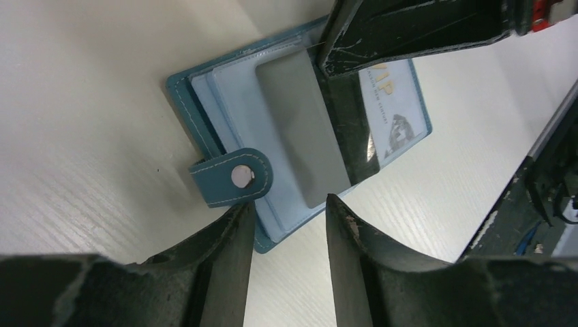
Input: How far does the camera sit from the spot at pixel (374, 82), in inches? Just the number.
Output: 7.0
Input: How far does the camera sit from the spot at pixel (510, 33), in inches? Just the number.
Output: 4.4
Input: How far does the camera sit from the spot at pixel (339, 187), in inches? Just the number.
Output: 6.8
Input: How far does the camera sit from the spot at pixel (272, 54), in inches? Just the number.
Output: 6.0
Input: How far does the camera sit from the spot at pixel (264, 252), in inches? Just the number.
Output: 6.4
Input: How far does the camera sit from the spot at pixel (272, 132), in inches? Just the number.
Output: 6.1
